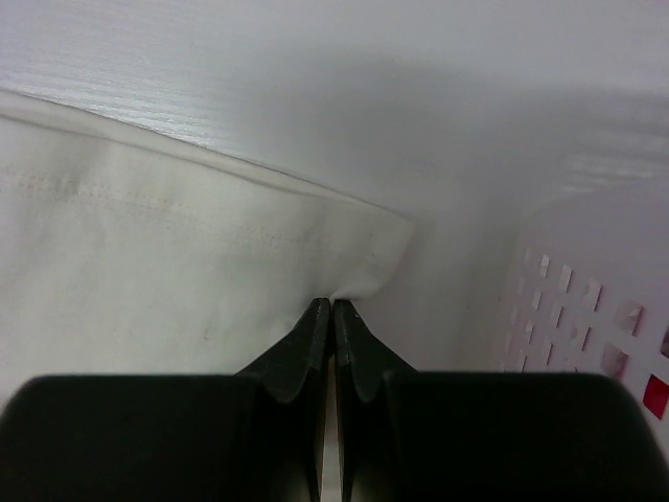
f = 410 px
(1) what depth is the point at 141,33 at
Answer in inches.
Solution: 4.8 inches
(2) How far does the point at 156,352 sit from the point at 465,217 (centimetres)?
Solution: 12.1 centimetres
